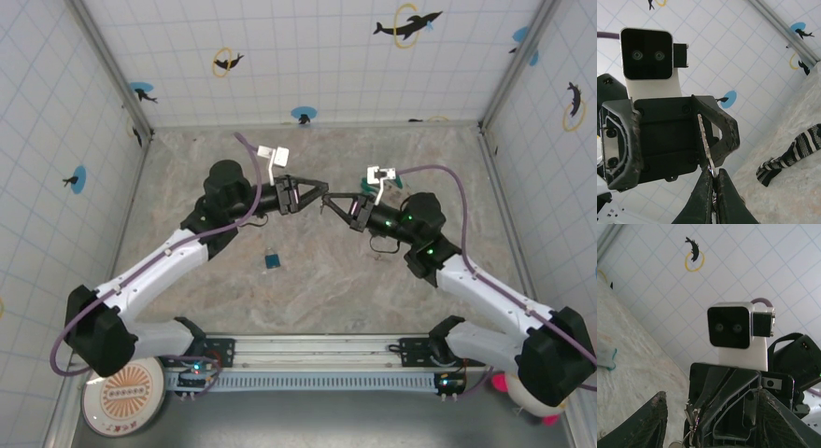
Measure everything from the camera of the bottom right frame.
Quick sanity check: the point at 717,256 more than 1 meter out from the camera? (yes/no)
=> no
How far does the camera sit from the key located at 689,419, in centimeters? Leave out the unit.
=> 10.6
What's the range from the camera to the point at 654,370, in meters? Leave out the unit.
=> 0.587
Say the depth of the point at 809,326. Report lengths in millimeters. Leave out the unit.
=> 641
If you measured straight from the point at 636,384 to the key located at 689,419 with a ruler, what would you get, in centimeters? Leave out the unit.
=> 44.3
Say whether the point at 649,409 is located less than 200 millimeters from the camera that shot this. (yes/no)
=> yes
